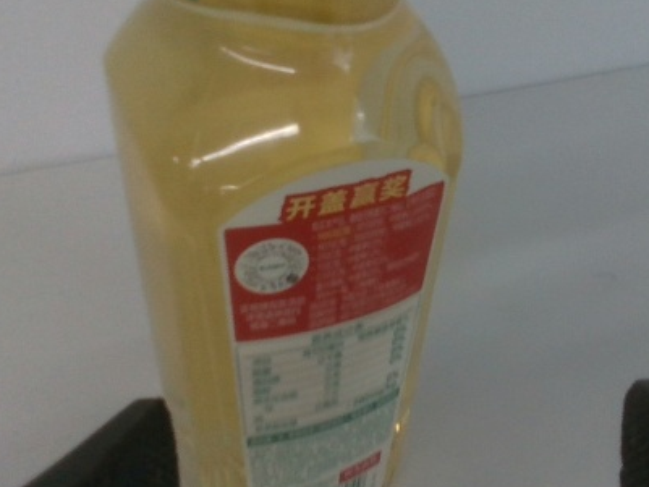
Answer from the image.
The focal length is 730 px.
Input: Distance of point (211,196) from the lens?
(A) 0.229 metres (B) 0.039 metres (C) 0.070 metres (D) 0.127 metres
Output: (D)
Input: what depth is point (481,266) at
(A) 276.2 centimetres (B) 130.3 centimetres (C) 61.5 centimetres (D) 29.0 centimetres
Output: (D)
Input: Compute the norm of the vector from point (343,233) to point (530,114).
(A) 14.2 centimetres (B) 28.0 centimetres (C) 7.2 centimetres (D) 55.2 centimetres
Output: (B)
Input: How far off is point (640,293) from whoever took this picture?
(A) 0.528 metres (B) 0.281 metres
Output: (B)
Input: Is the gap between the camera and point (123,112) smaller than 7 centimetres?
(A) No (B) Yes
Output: (A)
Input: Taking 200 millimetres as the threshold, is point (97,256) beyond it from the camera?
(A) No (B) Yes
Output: (B)
